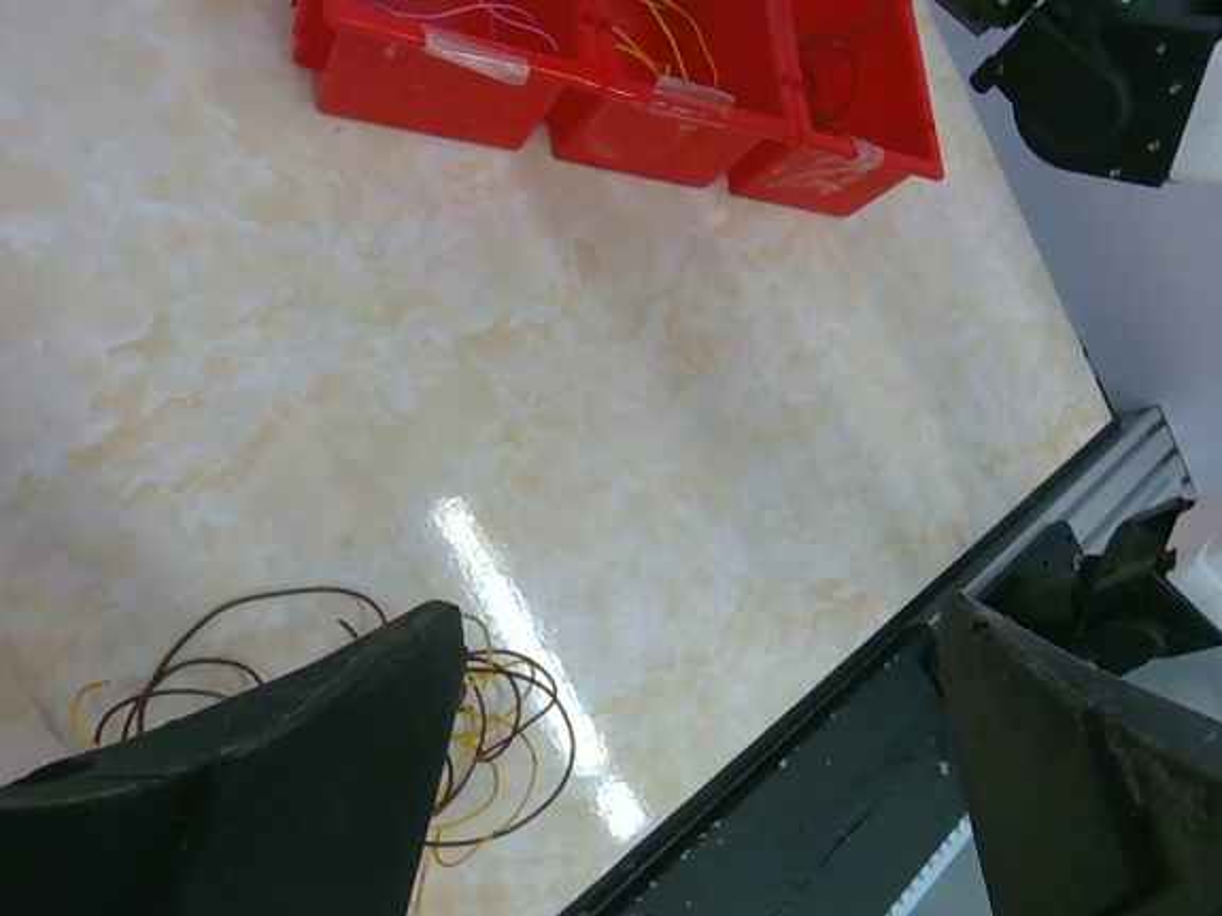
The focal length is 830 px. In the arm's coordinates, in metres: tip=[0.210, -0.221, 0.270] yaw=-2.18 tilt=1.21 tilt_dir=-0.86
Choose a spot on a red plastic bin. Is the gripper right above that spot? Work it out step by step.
Red plastic bin: pixel (464, 75)
Spot straight below the gripper: (377, 685)
Error right in the image ~ -0.004 m
Error up in the image ~ 0.262 m
Image right, in the arm's axes = (cos(yaw), sin(yaw)) = (cos(-2.18), sin(-2.18)) = (-0.572, -0.820)
Image up, in the arm's axes = (-sin(yaw), cos(yaw)) = (0.820, -0.572)
Move = error right * image right + error up * image up = -0.004 * (-0.572, -0.820) + 0.262 * (0.820, -0.572) = (0.217, -0.147) m
Goal = tip + move = (0.210, -0.221) + (0.217, -0.147) = (0.427, -0.368) m
Distance to move = sqrt(0.217**2 + (-0.147)**2) = 0.262 m
Lined up (within 0.02 m)? 0.262 >= 0.02, so no
